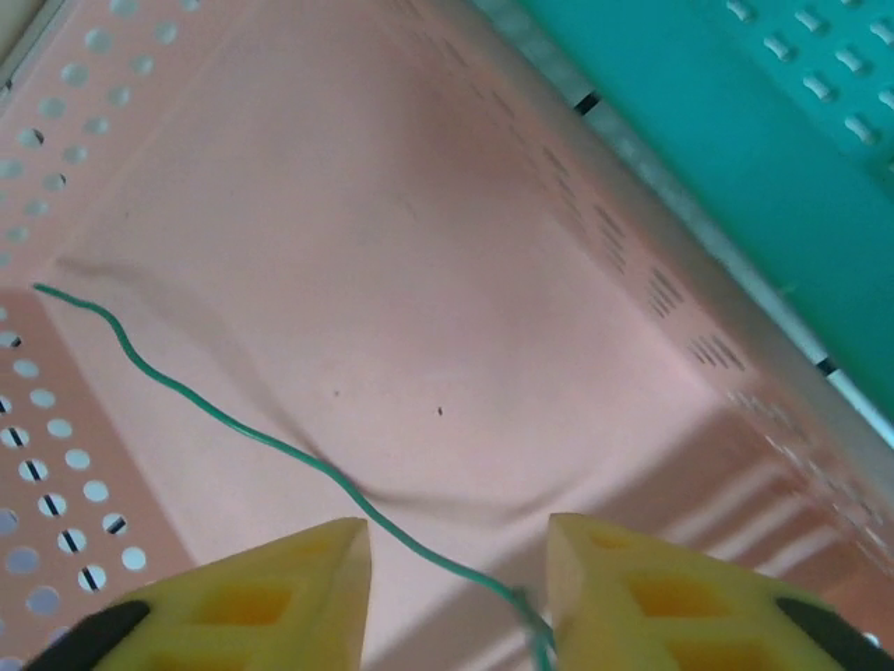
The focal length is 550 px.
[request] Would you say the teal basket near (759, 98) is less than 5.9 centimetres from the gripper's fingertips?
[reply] nope
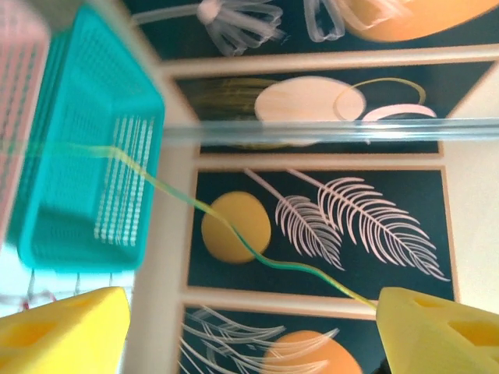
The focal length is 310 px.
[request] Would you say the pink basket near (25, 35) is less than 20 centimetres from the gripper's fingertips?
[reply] nope
